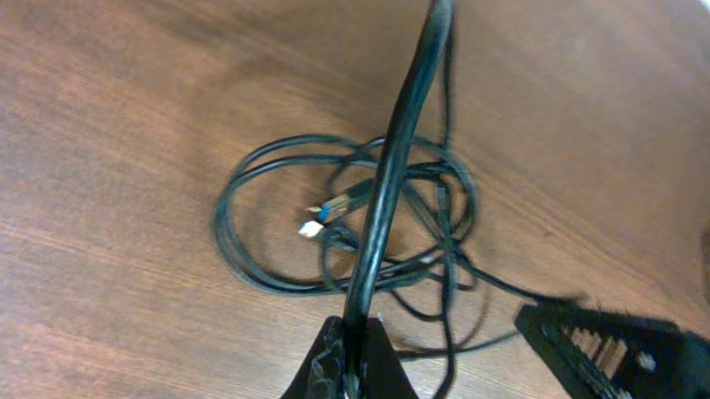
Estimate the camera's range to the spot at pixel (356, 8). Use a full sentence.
In camera coordinates, the spot at pixel (356, 8) has a depth of 33.9cm.
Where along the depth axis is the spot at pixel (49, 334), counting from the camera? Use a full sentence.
The estimated depth of the spot at pixel (49, 334) from the camera is 25.3cm.
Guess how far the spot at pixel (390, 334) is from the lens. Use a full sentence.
Relative to the camera, the spot at pixel (390, 334) sits at a depth of 34.8cm.
